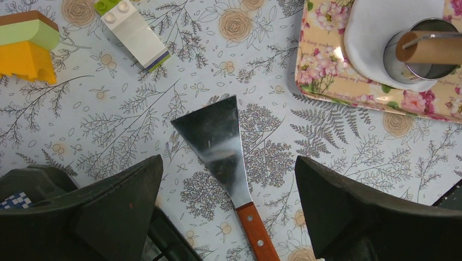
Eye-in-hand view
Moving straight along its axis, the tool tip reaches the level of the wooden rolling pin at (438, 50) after 12.3 cm.
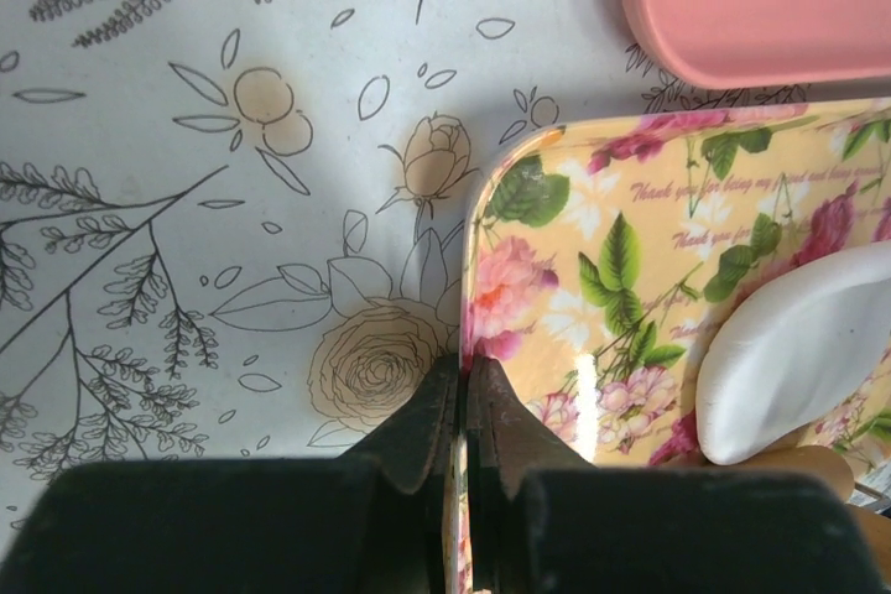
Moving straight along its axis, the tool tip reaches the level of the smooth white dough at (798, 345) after 3.2 cm.
